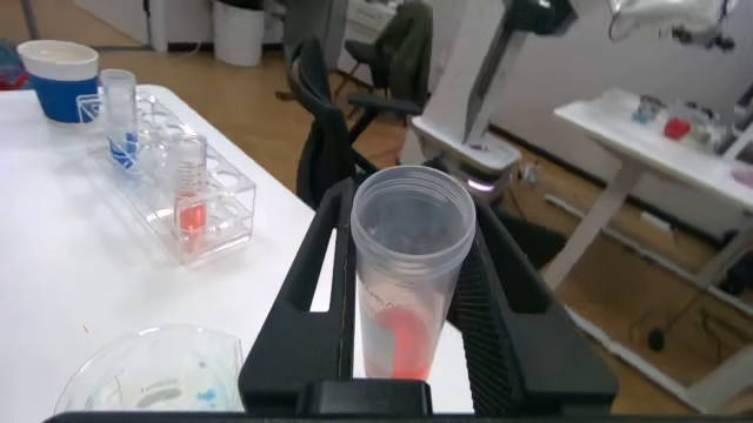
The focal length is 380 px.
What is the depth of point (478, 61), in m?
1.761
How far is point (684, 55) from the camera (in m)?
2.269
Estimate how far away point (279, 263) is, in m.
0.407
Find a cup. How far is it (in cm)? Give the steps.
Location: (61, 62)
Opposite edges: (55, 120), (58, 41)
Size in pixels = sqrt((58 - 55)**2 + (120 - 41)**2) = 79 px
True size ~ 10.3 cm
Distance from the camera = focal length * true size / size in pixels = 380 * 10.3 / 79 = 49.5 cm
